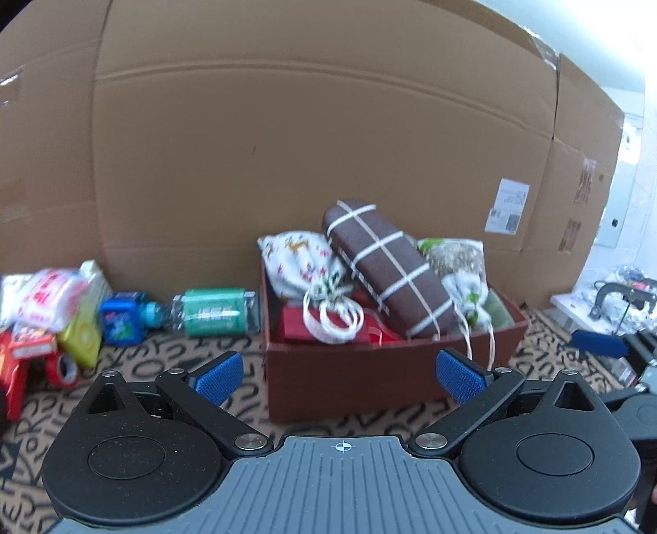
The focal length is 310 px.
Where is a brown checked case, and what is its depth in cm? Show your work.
Position in the image: (388, 269)
Edges: (339, 200), (438, 334)
Span in the image = √((438 - 339)² + (334 - 200)²) = 167 px
Actual span ≈ 15.6 cm
Distance from the camera = focal length · actual span / span in the image = 310 · 15.6 / 167 = 29.0 cm
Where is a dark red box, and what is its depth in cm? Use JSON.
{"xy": [361, 376], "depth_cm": 25.8}
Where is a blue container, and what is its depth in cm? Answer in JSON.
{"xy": [121, 318], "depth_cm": 30.5}
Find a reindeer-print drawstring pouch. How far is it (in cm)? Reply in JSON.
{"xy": [302, 263], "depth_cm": 27.0}
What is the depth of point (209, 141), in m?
0.296
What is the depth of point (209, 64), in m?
0.251
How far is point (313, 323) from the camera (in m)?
0.229
